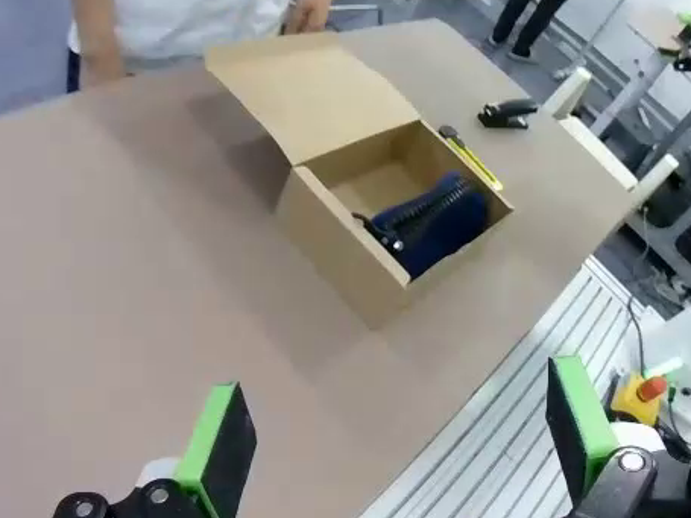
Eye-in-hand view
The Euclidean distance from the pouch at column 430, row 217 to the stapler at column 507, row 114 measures four hundred forty-three millimetres.
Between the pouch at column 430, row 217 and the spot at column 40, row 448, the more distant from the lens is the pouch at column 430, row 217.
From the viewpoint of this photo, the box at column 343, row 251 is five hundred eighty-eight millimetres away.
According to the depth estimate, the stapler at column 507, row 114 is nine hundred forty-eight millimetres from the camera.
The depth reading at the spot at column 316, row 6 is eight hundred seventy-eight millimetres.
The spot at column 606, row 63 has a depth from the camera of three thousand nine hundred forty-seven millimetres.
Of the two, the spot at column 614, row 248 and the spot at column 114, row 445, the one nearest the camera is the spot at column 114, row 445.
